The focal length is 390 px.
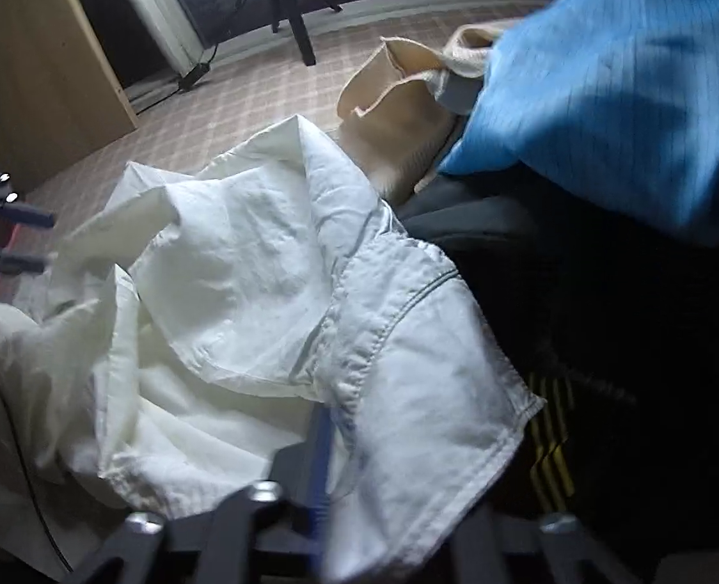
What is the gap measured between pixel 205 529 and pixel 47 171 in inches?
31.22

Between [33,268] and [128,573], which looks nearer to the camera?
[128,573]

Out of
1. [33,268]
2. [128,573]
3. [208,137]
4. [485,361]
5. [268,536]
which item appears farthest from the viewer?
[208,137]

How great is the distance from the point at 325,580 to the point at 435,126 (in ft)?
0.870

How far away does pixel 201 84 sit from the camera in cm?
57.4

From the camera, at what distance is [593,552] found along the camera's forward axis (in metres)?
0.053

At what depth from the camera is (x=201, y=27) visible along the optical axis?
0.545m

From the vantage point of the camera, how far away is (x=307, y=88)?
459mm

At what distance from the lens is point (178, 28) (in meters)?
0.520

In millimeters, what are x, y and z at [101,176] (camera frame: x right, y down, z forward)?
(-404, -189, 512)

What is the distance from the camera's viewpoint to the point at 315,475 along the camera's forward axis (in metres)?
0.084

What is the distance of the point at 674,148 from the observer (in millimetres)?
99

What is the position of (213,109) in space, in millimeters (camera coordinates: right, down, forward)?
(-210, -269, 509)

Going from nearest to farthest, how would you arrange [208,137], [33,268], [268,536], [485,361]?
[268,536]
[485,361]
[33,268]
[208,137]

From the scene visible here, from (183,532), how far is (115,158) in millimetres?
643

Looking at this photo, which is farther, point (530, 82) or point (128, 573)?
point (530, 82)

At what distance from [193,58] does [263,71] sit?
6.68 inches

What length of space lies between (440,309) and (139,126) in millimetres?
672

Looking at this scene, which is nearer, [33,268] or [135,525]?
[135,525]

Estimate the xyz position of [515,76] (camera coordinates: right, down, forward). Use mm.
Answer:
(73, -102, 156)

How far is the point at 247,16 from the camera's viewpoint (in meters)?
0.540

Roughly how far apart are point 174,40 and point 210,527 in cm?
72.0

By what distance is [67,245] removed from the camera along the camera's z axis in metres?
0.285
